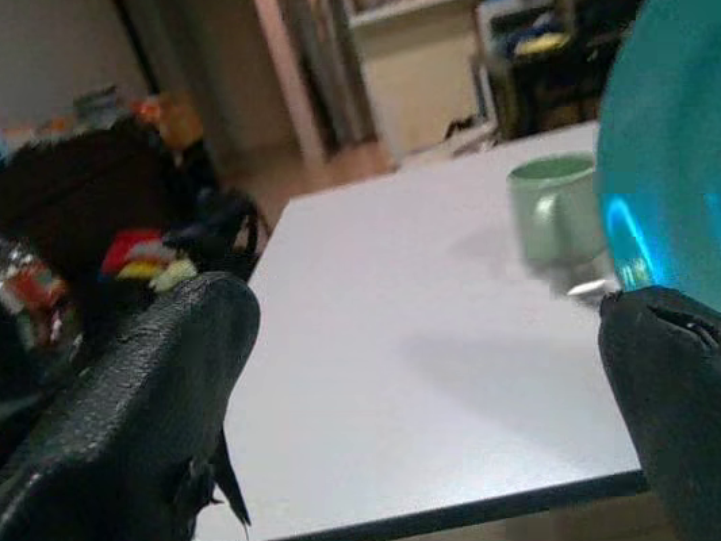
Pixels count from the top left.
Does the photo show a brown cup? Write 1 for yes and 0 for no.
0
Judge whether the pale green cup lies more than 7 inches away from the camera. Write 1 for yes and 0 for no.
1
